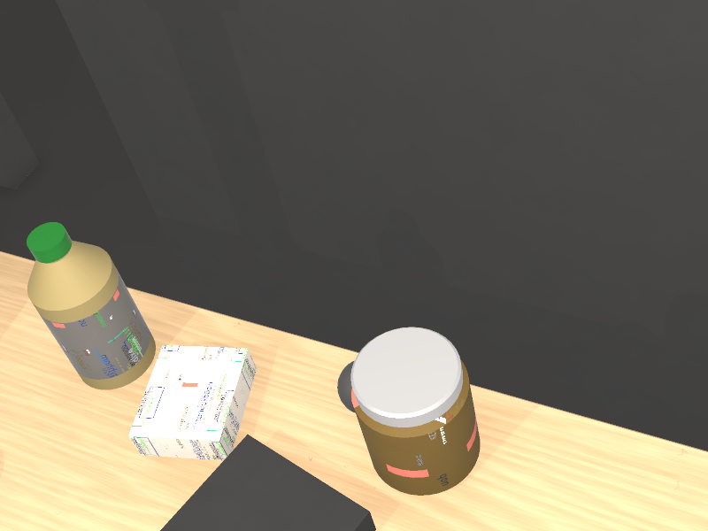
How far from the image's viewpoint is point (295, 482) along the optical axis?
72.9cm

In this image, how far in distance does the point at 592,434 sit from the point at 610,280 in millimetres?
461

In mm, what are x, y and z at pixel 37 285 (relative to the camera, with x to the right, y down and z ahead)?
(-240, 15, 782)

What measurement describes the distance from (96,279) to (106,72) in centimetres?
59.6

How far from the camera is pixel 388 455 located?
698 millimetres

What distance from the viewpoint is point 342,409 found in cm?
79.7

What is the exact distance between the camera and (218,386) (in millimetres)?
798

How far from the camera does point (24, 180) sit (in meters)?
2.264

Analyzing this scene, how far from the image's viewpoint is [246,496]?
73.0cm

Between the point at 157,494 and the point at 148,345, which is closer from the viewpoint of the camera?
the point at 157,494

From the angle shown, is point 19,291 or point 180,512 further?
point 19,291

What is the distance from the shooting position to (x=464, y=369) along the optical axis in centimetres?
69.8

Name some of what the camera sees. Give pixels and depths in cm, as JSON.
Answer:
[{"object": "bottle", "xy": [88, 309], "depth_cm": 78.6}, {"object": "box", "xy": [194, 402], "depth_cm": 79.2}, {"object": "jar", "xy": [415, 411], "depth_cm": 66.1}]

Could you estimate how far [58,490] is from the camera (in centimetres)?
79.7

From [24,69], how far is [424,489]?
6.996ft

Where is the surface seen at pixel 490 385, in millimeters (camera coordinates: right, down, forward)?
(192, 169, 1453)

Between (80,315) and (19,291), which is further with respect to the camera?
(19,291)

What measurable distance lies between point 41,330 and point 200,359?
7.24 inches
